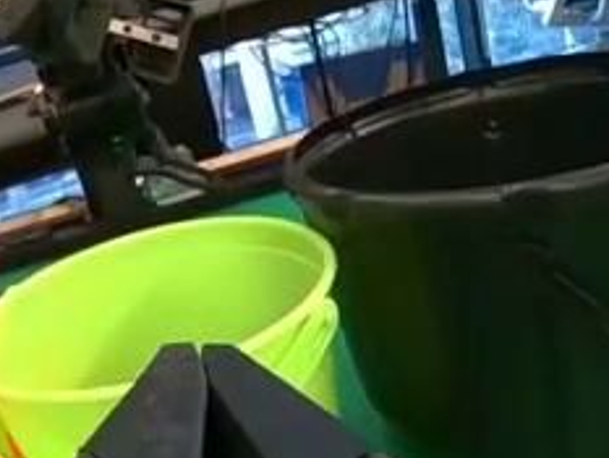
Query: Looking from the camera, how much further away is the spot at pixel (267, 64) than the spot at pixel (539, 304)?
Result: Something like 271.6 cm.
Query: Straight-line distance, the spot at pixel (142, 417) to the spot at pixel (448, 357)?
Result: approx 25.6 cm
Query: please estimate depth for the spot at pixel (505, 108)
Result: About 44.3 cm.
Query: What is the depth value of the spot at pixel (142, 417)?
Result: The depth is 8.1 cm.
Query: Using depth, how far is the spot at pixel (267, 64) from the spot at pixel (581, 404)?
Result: The distance is about 277.9 cm.
